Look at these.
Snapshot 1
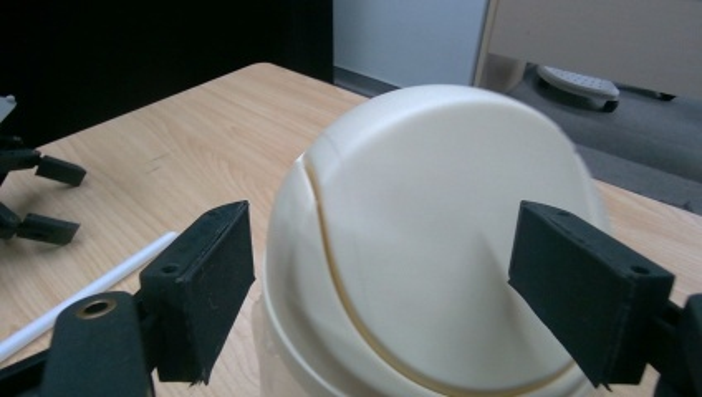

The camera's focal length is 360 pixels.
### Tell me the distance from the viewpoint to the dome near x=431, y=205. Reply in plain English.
The distance between the lens and the dome near x=431, y=205 is 0.11 metres.

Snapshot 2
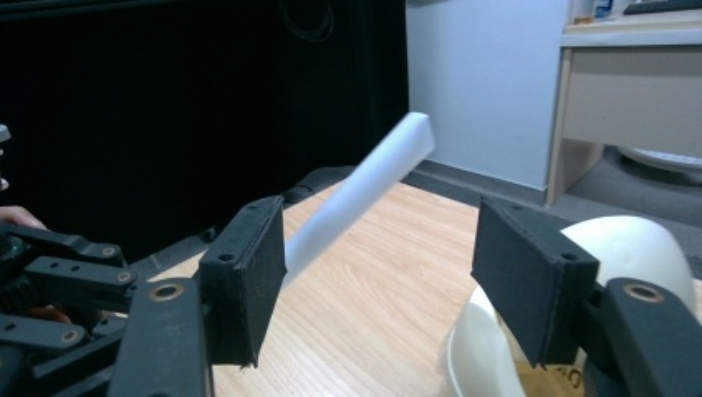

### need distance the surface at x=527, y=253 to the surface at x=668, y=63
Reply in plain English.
From the surface at x=527, y=253 to the surface at x=668, y=63 it is 1.42 metres.

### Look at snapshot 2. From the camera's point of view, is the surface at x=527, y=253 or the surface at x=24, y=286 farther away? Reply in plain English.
Of the pair the surface at x=24, y=286 and the surface at x=527, y=253, the one farther out is the surface at x=24, y=286.

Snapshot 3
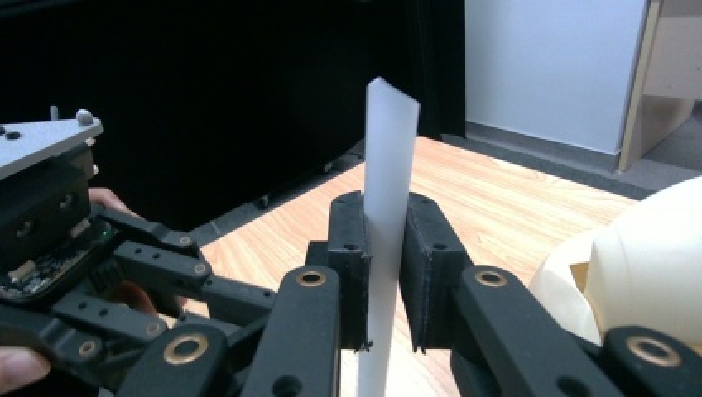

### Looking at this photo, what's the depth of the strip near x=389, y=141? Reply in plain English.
The image puts the strip near x=389, y=141 at a depth of 0.08 metres.

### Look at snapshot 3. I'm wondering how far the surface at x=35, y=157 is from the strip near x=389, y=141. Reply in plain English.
The straight-line distance between the strip near x=389, y=141 and the surface at x=35, y=157 is 0.15 metres.

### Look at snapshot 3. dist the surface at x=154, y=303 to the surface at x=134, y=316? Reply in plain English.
Taking depth into account, the surface at x=154, y=303 and the surface at x=134, y=316 are 0.06 metres apart.

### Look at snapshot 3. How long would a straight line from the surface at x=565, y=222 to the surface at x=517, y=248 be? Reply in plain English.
The surface at x=565, y=222 and the surface at x=517, y=248 sit about 0.08 metres from each other.

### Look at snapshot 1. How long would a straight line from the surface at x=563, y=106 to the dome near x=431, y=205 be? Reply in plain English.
The vector from the surface at x=563, y=106 to the dome near x=431, y=205 has a length of 1.86 metres.

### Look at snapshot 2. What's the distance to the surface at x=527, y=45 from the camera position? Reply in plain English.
The distance between the camera and the surface at x=527, y=45 comes out to 1.34 metres.

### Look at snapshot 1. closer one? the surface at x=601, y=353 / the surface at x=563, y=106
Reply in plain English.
Looking at the surface at x=601, y=353 and the surface at x=563, y=106, what sits nearer the lens is the surface at x=601, y=353.

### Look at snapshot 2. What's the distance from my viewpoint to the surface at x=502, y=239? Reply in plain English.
From where the picture was taken, the surface at x=502, y=239 is about 0.09 metres away.

